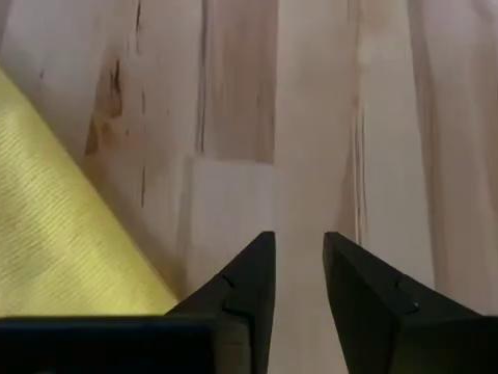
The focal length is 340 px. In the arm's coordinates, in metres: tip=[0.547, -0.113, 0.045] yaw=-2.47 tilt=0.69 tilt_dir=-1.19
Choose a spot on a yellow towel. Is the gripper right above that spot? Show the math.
Yellow towel: pixel (39, 256)
Where the gripper would land: (269, 264)
Error right in the image: about -0.093 m
Error up in the image: about 0.001 m
Image right, in the arm's axes = (cos(yaw), sin(yaw)) = (cos(-2.47), sin(-2.47)) = (-0.783, -0.622)
Image up, in the arm's axes = (-sin(yaw), cos(yaw)) = (0.622, -0.783)
Move = error right * image right + error up * image up = -0.093 * (-0.783, -0.622) + 0.001 * (0.622, -0.783) = (0.073, 0.057) m
Target = tip + move = (0.547, -0.113) + (0.073, 0.057) = (0.620, -0.056) m
Length of the move = sqrt(0.073^2 + 0.057^2) = 0.093 m
Lined up (within 0.02 m)? 0.093 >= 0.02, so no
